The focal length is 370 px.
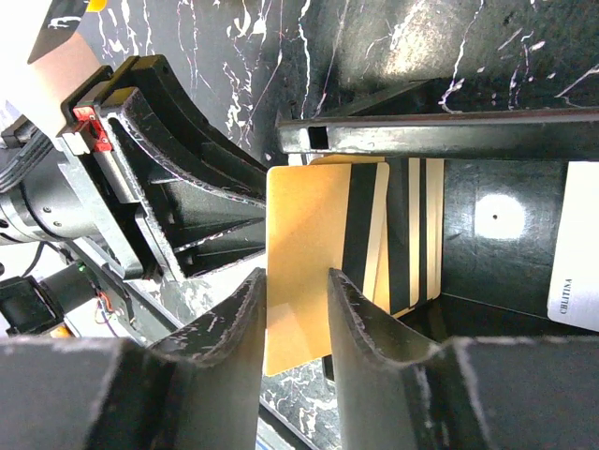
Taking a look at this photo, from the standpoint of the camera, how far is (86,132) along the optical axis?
0.470 feet

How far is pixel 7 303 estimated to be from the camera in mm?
471

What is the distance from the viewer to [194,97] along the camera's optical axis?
254 millimetres

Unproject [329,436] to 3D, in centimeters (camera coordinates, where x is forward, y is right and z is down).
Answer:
(35.2, 2.6, 20.0)

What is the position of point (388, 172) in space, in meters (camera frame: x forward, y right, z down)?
(0.148, 0.034, -0.023)

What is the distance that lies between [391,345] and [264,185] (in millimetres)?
148

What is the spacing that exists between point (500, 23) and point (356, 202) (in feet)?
0.28

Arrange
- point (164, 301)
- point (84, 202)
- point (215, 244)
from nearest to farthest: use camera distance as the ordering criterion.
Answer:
point (84, 202) → point (215, 244) → point (164, 301)

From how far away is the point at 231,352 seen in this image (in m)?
0.07

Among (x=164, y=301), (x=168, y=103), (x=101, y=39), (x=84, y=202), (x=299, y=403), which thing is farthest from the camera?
(x=164, y=301)

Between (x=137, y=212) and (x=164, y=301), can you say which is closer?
(x=137, y=212)

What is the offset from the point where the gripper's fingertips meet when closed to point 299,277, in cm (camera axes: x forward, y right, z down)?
(-1.2, 0.1, -0.1)

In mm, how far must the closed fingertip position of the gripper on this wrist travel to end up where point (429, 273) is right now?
75

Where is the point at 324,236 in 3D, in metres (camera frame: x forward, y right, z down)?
(0.139, 0.008, 0.003)

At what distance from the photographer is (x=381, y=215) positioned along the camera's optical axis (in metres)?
0.15

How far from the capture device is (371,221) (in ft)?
0.49

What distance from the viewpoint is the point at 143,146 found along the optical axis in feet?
0.49

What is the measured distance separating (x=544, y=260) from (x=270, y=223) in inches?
4.86

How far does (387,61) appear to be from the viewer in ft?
0.54

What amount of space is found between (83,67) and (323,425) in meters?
0.34

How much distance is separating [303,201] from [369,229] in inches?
1.36

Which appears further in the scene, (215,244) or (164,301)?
(164,301)

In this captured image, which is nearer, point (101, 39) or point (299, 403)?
point (101, 39)

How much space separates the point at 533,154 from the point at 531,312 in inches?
5.04

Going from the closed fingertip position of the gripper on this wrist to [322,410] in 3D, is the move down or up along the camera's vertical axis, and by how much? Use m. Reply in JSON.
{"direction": "down", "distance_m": 0.149}

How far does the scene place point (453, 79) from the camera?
0.15 meters

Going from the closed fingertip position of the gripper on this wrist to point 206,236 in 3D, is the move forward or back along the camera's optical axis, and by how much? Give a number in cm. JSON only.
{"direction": "forward", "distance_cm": 4.0}
